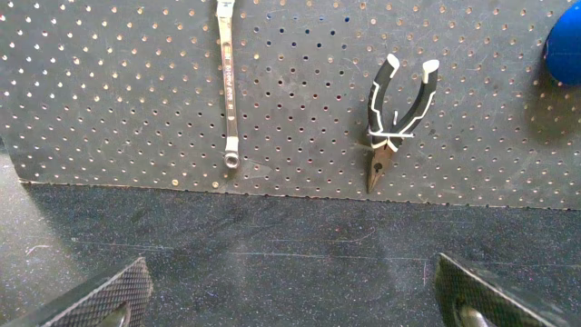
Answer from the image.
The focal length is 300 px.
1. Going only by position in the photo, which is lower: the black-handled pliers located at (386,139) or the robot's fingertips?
The robot's fingertips
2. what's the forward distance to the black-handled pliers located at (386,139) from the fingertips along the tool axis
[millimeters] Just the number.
226
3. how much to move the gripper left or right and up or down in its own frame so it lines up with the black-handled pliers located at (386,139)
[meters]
right 0.093 / down 0.041
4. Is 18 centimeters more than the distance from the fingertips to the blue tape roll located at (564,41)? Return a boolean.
False
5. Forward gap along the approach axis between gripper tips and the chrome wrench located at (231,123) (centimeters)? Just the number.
24.6
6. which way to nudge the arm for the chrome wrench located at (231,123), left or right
left
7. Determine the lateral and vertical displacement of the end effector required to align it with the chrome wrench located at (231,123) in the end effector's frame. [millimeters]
left 77 / down 34
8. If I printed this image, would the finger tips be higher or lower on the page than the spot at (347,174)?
Lower
